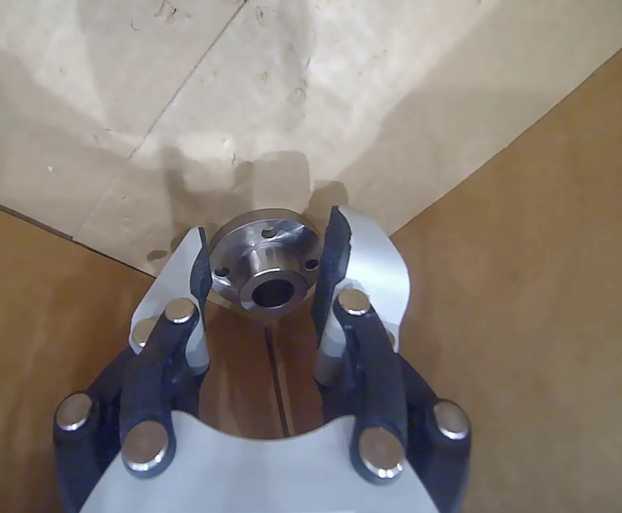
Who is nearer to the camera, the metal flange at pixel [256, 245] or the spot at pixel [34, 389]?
The spot at pixel [34, 389]

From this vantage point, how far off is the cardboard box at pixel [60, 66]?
88mm

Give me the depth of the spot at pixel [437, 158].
158mm

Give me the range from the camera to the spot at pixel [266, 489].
55mm

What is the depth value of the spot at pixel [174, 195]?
136mm

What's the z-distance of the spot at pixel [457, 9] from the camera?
108mm

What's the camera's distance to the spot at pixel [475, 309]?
151mm

